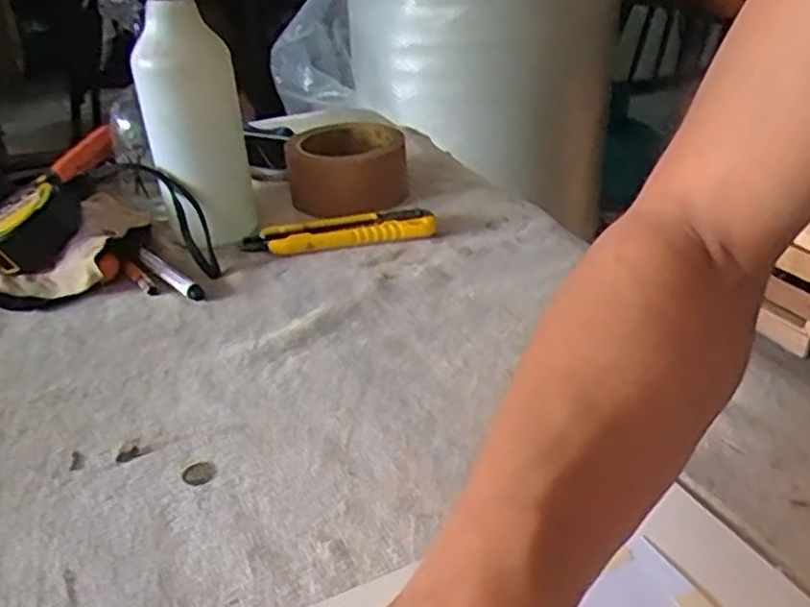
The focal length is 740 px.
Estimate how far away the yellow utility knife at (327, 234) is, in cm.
56.3
